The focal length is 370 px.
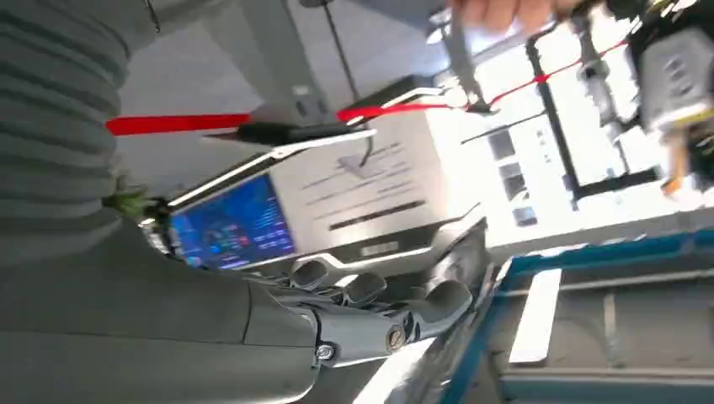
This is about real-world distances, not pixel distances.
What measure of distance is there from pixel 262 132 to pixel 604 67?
1.469m

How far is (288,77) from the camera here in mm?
1124

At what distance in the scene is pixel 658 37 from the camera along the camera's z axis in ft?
4.599

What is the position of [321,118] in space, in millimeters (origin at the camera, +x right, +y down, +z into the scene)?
(-114, -272, 1146)

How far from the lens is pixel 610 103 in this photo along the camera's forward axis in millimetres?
1547

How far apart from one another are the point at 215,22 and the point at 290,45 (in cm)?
23.8

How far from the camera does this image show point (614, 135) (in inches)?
60.74

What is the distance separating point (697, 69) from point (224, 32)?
1.652 meters

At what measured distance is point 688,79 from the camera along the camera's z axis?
4.324 feet

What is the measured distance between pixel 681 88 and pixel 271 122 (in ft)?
4.866

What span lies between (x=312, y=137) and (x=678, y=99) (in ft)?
4.469

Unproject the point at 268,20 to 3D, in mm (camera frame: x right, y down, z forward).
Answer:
(-285, -587, 1155)

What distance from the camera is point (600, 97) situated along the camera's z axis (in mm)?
1562

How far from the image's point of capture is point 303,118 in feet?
3.591

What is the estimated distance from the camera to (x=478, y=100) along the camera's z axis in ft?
10.111

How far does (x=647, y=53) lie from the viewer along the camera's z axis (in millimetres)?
1374

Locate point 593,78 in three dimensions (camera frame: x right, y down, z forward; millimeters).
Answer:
(1026, -548, 1571)
